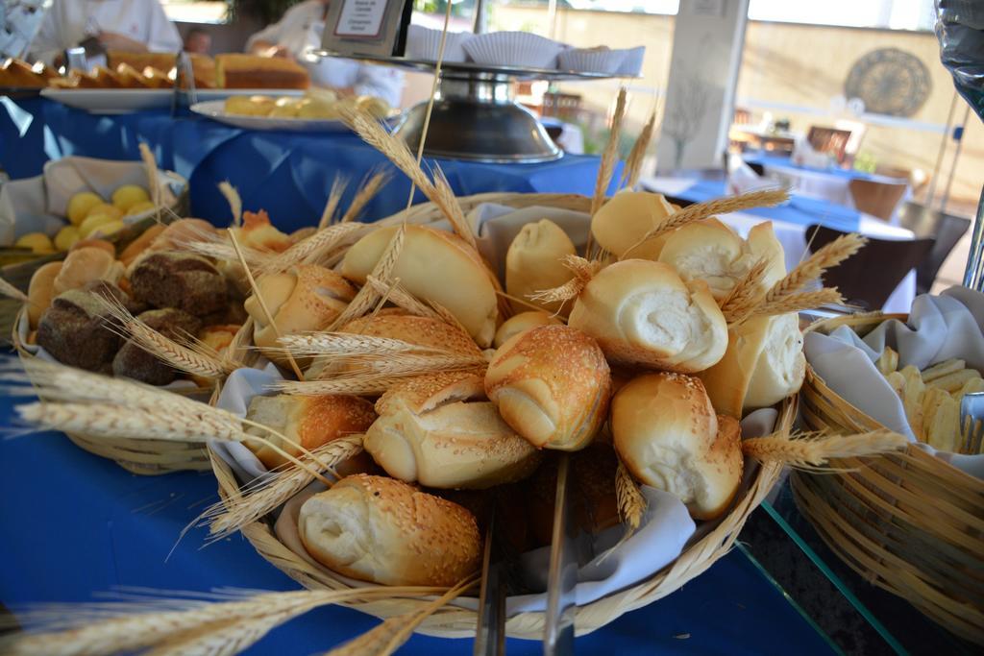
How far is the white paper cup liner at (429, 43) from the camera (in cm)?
114.1
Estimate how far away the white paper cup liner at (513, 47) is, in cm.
111.3
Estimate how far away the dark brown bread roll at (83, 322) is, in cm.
81.1
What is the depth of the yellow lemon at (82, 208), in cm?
139.6
